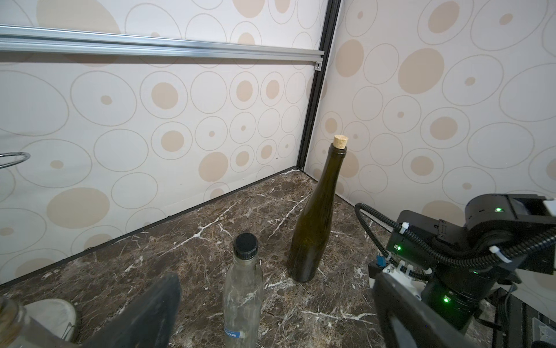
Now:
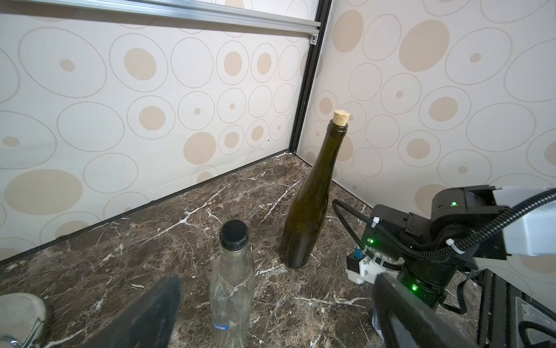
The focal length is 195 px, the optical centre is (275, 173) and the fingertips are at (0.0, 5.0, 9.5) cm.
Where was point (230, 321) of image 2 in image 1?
[241, 330]
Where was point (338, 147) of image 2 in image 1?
[339, 167]
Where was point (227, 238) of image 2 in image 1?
[239, 247]
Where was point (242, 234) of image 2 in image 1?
[253, 244]
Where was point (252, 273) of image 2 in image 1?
[261, 285]
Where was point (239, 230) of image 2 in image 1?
[250, 241]
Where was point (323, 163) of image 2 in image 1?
[325, 183]
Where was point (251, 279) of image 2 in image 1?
[260, 291]
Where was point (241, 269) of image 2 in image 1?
[252, 278]
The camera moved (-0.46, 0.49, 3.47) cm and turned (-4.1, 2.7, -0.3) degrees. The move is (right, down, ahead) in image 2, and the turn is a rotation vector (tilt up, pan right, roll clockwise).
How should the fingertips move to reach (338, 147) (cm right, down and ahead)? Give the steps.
Same point in image 1: (339, 167)
Lens distortion: small
With the camera's turn undone = (339, 167) rotated by (4.1, -2.7, 0.3) degrees = (329, 153)
Parallax in x = 329 - 338 = -9 px, too small to triangulate
Estimated depth ≈ 30.8 cm
Right of the camera ≈ 10.0 cm
Down from the camera ≈ -3.8 cm
Offset = (right, down, depth) - fingertips = (10.0, -3.8, 30.8) - (0.0, 5.0, 9.5) = (10.0, -8.8, 21.3) cm
Between the fingers? no
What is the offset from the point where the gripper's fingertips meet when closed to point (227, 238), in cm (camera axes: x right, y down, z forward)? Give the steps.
Same point in image 1: (239, 247)
Lens distortion: small
With the camera's turn undone = (239, 247) rotated by (4.1, -2.7, 0.3) degrees = (230, 232)
Parallax in y = 232 - 238 = -6 px, too small to triangulate
Estimated depth ≈ 18.7 cm
Right of the camera ≈ -4.6 cm
Down from the camera ≈ 5.9 cm
Offset = (right, down, depth) - fingertips = (-4.6, 5.9, 18.7) - (0.0, 5.0, 9.5) = (-4.6, 0.9, 9.2) cm
Between the fingers? no
